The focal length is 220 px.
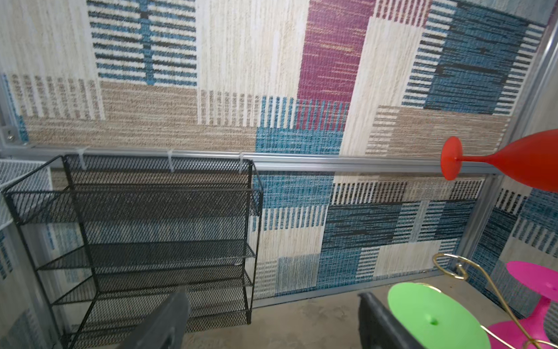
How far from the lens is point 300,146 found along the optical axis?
0.53 m

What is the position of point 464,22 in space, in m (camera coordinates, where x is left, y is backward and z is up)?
(-0.428, -0.529, 0.327)

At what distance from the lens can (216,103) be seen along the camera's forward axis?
0.44 metres

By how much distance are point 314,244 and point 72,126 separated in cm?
59.1

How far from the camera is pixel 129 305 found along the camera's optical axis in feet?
1.56

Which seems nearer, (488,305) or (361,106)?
(361,106)

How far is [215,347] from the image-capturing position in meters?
0.49

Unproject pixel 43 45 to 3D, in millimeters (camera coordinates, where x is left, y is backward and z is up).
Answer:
(363, -339, 186)

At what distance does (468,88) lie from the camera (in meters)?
0.60

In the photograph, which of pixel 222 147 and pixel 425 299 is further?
pixel 222 147

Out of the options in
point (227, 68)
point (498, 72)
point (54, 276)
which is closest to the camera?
point (227, 68)

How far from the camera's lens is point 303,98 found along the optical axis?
0.48 metres

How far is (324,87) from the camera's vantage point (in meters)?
0.49

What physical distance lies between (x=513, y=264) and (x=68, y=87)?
68.6cm

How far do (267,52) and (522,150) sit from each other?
423mm

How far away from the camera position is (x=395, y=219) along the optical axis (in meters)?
0.71

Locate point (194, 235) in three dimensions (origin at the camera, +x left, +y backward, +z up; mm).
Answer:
(192, -505, -131)

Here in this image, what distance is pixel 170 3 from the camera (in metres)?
0.36

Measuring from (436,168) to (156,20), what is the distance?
692 mm

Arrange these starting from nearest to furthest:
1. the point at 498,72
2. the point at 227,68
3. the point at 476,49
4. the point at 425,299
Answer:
the point at 425,299 → the point at 227,68 → the point at 476,49 → the point at 498,72

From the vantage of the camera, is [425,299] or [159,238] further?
[159,238]

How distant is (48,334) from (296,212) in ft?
1.95

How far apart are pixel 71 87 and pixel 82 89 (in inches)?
0.56
